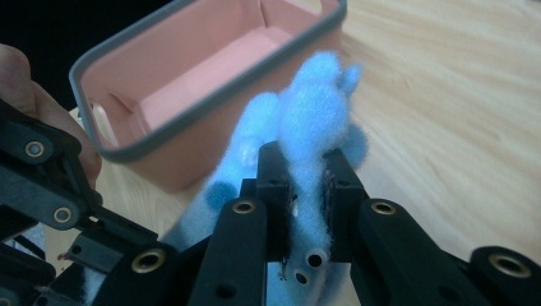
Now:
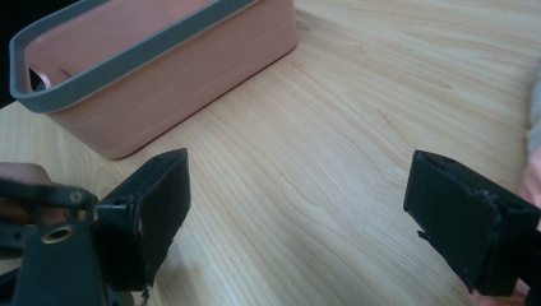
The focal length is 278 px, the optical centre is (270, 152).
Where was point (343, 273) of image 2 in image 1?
out of view
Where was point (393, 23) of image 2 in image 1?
[438, 55]
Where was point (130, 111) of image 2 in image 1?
[190, 153]
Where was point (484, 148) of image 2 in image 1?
[533, 209]
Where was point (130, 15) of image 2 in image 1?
[173, 38]
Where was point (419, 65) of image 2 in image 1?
[465, 109]
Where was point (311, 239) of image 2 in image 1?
hidden
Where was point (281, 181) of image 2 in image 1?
hidden
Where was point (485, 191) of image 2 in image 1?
on the gripper
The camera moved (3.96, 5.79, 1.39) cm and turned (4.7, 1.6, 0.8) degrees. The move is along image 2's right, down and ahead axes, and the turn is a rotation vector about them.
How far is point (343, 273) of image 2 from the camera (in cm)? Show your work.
Same point in image 1: out of view, so can't triangulate
Depth by eye: about 15.9 cm
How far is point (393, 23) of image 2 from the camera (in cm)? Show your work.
Same point in image 1: (438, 55)
Lens distortion: small
Corrected for the turn = (438, 55) rotated by (-4.7, -1.6, -0.8) degrees = (422, 79)
Shift in y = 79 - 23 = 56 px
Pixels from centre = 79 - 152 = -73 px
Depth = (focal length * move down - pixels from centre * move ahead) / shift = (278 * 5.79 - (-73) * 1.39) / 56 = (1609.62 - (-101.47)) / 56 = 1711.09 / 56 = 30.6 cm
